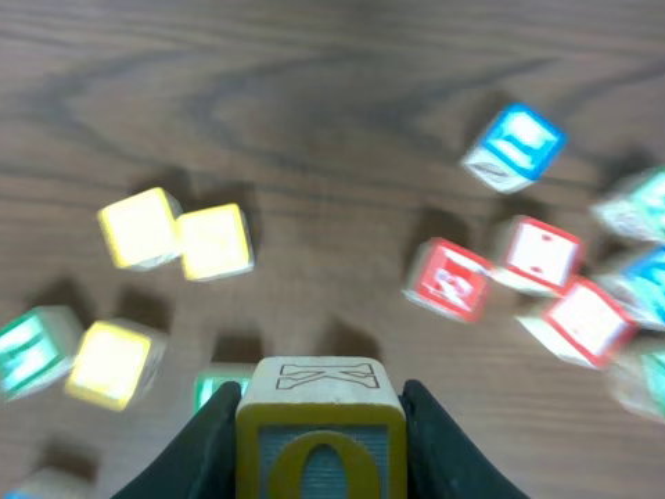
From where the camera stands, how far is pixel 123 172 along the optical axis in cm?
24.2

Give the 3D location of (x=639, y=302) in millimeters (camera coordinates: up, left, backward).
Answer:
(-26, -150, -226)

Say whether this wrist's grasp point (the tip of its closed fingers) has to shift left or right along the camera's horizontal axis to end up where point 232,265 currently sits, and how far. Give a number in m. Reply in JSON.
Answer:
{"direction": "left", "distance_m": 0.042}

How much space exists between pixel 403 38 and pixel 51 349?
0.810 feet

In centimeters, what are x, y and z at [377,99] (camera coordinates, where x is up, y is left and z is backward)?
(8.5, -2.5, -25.5)

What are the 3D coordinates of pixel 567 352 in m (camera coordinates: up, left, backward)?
(-0.052, -0.117, -0.229)

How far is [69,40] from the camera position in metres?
0.248

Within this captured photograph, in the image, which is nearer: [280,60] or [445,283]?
[445,283]

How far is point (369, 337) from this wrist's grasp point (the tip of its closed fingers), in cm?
14.8

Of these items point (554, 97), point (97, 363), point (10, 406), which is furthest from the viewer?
point (554, 97)

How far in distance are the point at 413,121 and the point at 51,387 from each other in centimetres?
24.2

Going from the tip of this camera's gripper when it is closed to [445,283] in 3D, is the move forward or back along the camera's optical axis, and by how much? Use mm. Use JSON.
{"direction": "forward", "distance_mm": 120}

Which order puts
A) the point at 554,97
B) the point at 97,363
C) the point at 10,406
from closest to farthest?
the point at 97,363, the point at 10,406, the point at 554,97

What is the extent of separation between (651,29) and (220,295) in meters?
0.292

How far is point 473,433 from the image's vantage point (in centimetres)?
23.8

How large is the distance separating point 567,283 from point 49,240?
26.7 cm

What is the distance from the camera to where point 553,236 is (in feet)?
0.725

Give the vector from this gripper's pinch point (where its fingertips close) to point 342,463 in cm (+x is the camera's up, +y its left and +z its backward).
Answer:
(0.0, -0.7, 2.3)

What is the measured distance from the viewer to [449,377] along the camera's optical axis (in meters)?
0.240

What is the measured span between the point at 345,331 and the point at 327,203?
0.230 feet

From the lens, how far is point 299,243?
0.244 meters

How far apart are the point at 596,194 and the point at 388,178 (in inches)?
4.60

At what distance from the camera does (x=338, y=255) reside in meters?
0.244

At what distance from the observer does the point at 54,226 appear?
0.237 m

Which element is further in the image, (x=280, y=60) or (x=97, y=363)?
(x=280, y=60)

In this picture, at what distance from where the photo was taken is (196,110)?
248 millimetres

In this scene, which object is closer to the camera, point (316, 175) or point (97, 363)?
point (97, 363)
